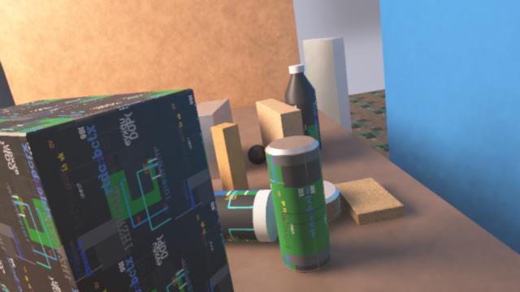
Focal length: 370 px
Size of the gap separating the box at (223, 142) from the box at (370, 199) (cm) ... 13.4
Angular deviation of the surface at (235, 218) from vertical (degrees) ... 22
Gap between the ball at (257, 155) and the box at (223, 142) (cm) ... 10.8
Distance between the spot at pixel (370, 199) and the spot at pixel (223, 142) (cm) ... 22.3
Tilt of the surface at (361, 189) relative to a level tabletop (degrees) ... 0
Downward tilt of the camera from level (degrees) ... 16
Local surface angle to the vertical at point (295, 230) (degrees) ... 0
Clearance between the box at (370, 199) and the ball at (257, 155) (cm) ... 20.1
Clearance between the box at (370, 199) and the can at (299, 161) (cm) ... 6.4
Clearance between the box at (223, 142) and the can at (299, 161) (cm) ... 17.5
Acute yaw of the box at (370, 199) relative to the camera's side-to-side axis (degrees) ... 84
